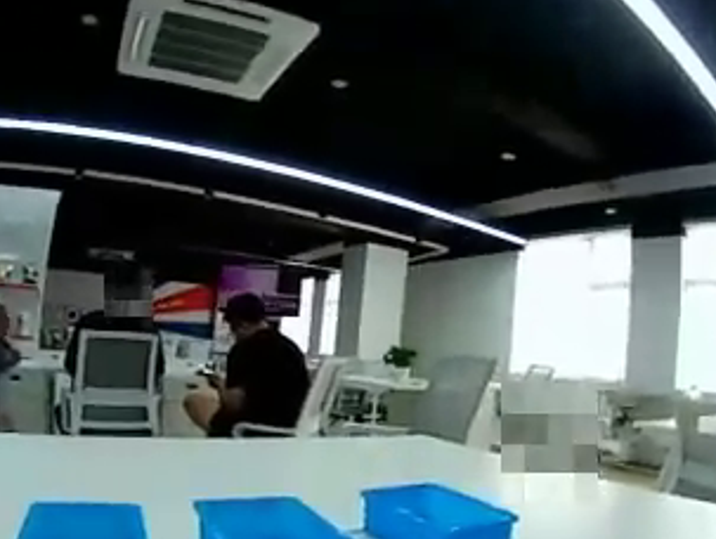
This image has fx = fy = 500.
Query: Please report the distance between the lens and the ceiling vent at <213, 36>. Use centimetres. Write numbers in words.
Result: two hundred twenty-nine centimetres
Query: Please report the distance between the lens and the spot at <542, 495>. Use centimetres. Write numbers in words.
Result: seventy-seven centimetres
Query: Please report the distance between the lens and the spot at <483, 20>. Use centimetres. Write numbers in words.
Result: two hundred thirty-four centimetres
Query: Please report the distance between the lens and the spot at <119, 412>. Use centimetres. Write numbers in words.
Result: two hundred thirty-four centimetres
